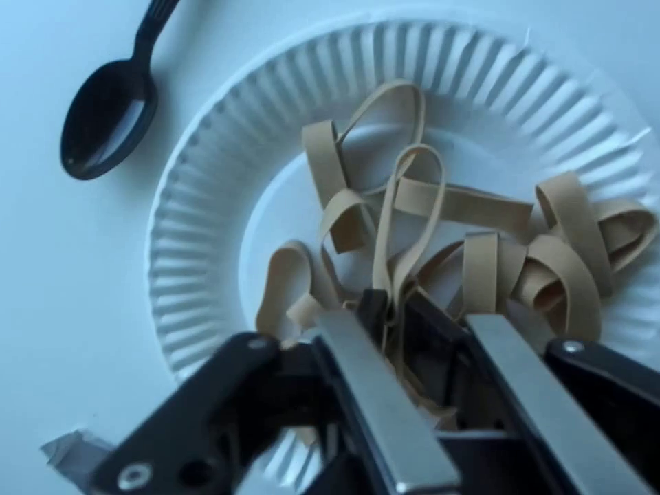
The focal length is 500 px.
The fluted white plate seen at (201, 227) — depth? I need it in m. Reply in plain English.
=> The range from the camera to the fluted white plate seen at (201, 227) is 0.228 m.
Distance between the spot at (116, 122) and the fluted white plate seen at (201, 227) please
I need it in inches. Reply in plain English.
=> Measured in 3D, the distance from the spot at (116, 122) to the fluted white plate seen at (201, 227) is 2.3 in.
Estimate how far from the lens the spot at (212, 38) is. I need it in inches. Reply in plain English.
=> The distance between the lens and the spot at (212, 38) is 8.8 in.
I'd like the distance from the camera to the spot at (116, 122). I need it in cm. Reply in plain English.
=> Seen from the camera, the spot at (116, 122) lies at a depth of 21.9 cm.
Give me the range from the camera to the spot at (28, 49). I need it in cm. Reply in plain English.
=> The spot at (28, 49) is at a depth of 23.0 cm.
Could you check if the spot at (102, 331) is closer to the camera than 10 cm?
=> No
